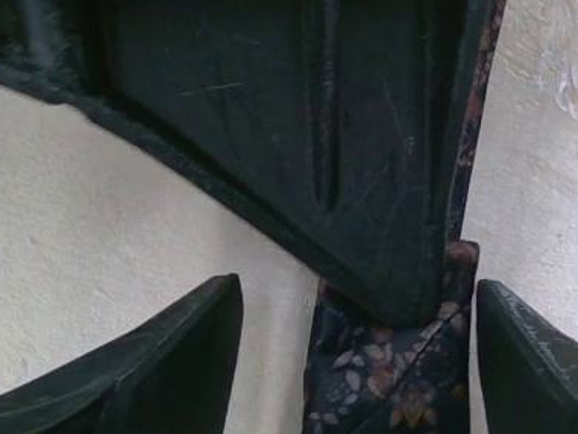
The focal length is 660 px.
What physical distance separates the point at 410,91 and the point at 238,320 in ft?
0.219

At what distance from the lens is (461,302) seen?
0.134 m

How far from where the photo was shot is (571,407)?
76 mm

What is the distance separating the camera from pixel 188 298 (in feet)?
0.432

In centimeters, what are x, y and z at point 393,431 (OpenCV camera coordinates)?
(2.2, 4.4, 13.5)

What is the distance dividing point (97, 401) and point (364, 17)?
0.066 meters

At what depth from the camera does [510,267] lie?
0.177m

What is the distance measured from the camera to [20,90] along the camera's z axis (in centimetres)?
9.2

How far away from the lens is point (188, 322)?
116mm

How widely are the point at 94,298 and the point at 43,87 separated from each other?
108 mm

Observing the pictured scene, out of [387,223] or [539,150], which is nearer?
[387,223]

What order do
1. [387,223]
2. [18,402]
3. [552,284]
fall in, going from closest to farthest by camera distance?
[18,402]
[387,223]
[552,284]

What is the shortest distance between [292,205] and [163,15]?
37mm

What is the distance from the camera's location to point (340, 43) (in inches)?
4.01

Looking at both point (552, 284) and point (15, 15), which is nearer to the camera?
point (15, 15)

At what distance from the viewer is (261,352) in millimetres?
183

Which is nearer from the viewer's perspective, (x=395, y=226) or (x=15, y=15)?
(x=15, y=15)

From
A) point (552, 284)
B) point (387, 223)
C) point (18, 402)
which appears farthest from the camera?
point (552, 284)

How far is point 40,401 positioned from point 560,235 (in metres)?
0.141

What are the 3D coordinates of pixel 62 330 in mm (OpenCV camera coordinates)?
(-60, 30, 191)

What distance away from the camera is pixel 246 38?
0.329 feet

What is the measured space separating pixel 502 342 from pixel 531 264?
0.072 meters

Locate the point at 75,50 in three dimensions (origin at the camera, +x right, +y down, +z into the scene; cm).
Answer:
(-2.8, -2.3, 9.2)
